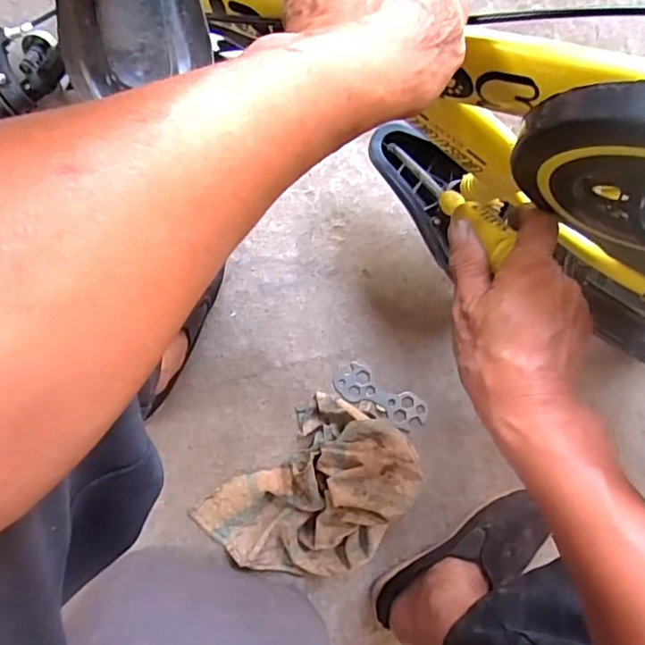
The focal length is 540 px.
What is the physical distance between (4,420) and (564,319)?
10.90 inches

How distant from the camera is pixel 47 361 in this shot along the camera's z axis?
11.8cm

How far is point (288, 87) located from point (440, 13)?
10.1cm

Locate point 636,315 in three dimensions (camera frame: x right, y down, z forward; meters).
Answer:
(0.351, -0.007, 0.606)

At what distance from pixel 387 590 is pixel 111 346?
63.5cm

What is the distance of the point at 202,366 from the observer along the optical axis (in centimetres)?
63.3

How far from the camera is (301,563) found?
0.65 meters

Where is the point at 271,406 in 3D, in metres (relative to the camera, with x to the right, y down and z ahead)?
(-0.062, 0.100, 0.650)

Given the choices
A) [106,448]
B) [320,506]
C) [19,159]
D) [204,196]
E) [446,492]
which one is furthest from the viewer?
[446,492]

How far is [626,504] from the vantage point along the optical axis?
270mm

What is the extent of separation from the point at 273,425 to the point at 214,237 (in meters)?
0.51

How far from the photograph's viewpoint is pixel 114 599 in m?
0.52

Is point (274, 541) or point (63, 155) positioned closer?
point (63, 155)

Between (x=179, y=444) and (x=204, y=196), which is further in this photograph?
(x=179, y=444)

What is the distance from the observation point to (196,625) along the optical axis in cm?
51.1

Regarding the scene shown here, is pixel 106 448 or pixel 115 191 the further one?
pixel 106 448

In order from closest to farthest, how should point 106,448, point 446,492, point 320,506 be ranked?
point 106,448, point 320,506, point 446,492

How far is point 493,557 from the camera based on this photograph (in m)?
0.62

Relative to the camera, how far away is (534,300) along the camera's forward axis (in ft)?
0.98

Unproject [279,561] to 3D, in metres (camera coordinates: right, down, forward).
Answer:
(-0.053, 0.290, 0.659)

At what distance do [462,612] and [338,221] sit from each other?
444mm

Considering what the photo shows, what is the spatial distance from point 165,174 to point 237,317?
0.50m

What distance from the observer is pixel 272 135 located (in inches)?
6.69
